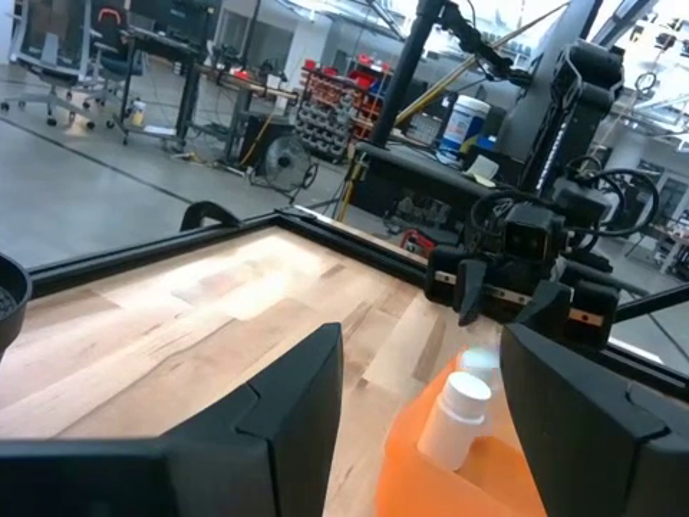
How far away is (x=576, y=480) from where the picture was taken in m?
0.070

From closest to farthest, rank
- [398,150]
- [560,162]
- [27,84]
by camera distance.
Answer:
1. [560,162]
2. [398,150]
3. [27,84]

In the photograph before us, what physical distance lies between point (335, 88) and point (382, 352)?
3944 millimetres

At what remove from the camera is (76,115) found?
187.62 inches

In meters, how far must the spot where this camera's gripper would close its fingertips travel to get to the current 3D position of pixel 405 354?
0.468

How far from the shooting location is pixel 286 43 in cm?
466.0

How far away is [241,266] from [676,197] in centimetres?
497.6

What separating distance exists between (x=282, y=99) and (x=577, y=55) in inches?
164.00

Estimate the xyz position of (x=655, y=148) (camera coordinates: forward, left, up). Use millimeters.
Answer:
(4289, -3035, 1075)

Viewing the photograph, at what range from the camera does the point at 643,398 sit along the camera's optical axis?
0.065 m

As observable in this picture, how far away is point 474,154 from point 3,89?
216.24 inches

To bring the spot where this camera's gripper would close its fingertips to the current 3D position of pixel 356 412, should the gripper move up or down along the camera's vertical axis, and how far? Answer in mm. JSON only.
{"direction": "down", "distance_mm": 119}

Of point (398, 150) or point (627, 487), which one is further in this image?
point (398, 150)

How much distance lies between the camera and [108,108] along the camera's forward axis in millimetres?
4790

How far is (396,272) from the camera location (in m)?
0.829

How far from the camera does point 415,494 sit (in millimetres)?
296

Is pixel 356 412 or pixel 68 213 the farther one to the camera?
pixel 68 213

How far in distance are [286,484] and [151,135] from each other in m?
5.118

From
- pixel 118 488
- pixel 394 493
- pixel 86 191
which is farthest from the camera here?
pixel 86 191

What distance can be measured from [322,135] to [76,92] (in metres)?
2.657

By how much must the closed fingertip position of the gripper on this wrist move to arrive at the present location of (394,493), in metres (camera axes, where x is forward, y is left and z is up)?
(0.202, -0.015, -0.139)

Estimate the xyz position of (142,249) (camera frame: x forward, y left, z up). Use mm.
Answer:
(586, 244, 11)

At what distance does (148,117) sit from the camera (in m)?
4.875

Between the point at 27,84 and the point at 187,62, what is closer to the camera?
the point at 187,62

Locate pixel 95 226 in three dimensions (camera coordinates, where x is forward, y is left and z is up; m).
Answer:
(2.692, 1.378, 0.179)

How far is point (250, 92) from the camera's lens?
4339mm

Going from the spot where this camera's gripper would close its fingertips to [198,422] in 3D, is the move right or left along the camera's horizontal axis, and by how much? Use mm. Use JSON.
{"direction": "left", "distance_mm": 39}
